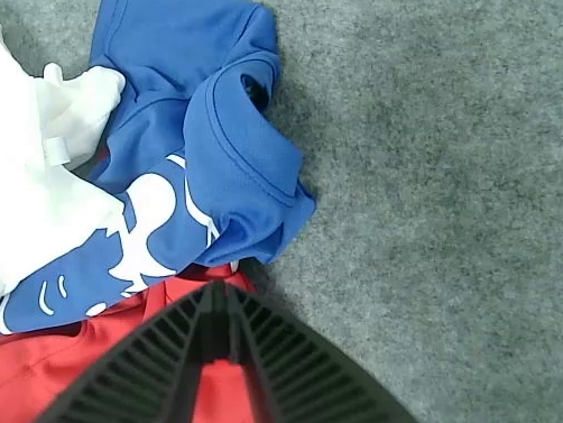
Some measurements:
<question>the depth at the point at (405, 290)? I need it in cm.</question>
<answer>approximately 28.5 cm</answer>
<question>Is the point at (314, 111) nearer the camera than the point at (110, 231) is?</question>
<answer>no</answer>
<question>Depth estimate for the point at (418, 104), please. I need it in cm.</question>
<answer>approximately 29.3 cm</answer>
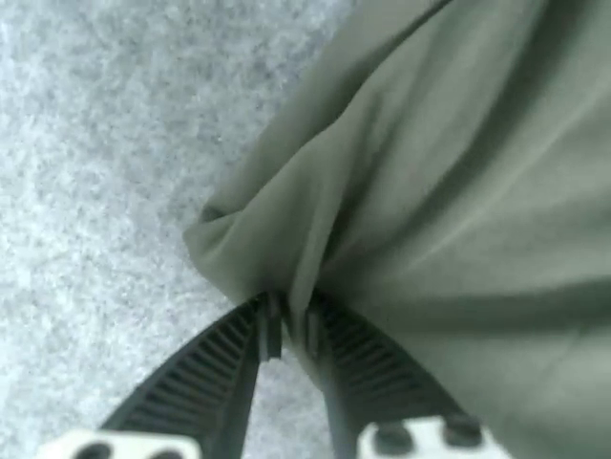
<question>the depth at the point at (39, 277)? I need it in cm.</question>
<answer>approximately 13.8 cm</answer>
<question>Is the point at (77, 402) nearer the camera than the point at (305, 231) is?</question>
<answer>no</answer>
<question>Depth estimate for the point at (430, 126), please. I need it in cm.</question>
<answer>approximately 11.2 cm</answer>
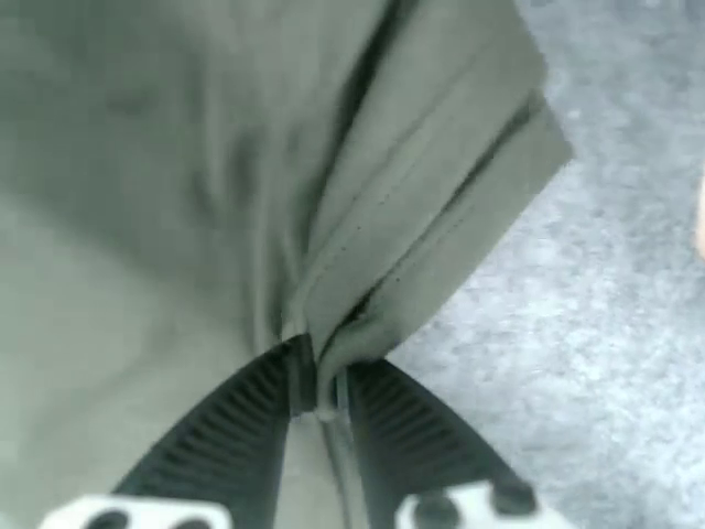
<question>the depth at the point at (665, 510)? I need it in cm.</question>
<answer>approximately 20.4 cm</answer>
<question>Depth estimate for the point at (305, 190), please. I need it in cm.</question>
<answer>approximately 15.2 cm</answer>
